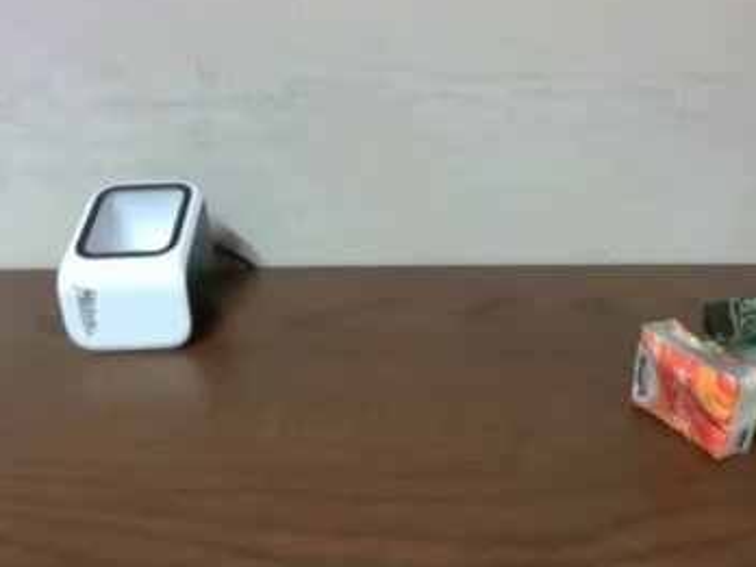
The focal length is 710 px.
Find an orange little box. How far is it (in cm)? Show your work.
Pixel: (696, 385)
Edges: (638, 359), (755, 421)
Size in the image = sqrt((755 - 638)^2 + (421 - 359)^2) = 132 px
Real size: about 7.0 cm
Depth = focal length * real size / size in the image = 710 * 7.0 / 132 = 37.7 cm
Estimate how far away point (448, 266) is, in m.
0.621
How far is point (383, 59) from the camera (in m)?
0.536
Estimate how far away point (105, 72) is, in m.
0.549
